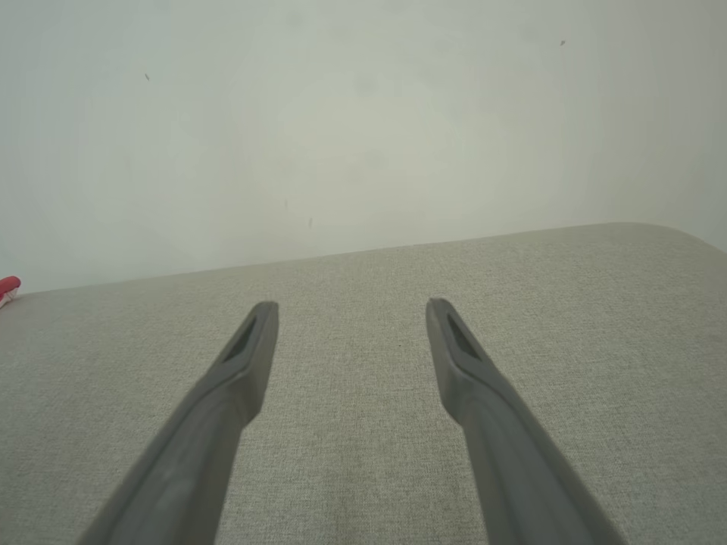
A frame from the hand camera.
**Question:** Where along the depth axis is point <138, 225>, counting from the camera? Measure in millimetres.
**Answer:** 637

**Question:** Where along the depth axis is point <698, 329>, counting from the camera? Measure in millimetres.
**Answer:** 256

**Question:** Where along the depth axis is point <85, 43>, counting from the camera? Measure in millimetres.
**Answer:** 529

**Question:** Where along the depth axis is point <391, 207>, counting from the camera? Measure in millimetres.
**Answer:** 606

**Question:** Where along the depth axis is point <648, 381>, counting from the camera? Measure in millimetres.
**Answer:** 219

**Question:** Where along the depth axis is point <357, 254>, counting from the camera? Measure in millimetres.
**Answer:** 455

